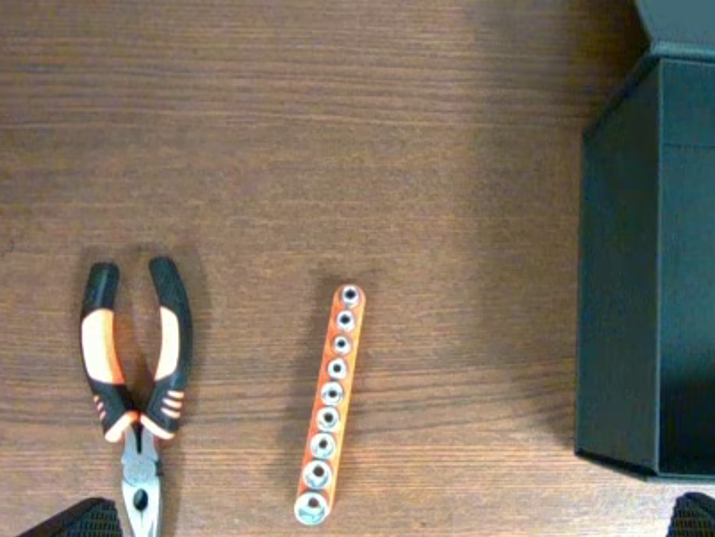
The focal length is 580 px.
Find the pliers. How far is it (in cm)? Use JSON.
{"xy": [150, 427], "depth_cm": 28.4}
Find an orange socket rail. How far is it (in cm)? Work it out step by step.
Position in the image: (348, 313)
Edges: (310, 523), (354, 286)
Apparent size = √((354 − 310)² + (523 − 286)²) = 241 px
True size ≈ 12.0 cm
Distance = focal length × true size / apparent size = 580 × 12.0 / 241 = 28.9 cm
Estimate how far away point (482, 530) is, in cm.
30.3
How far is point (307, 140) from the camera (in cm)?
32.2
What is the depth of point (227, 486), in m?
0.30
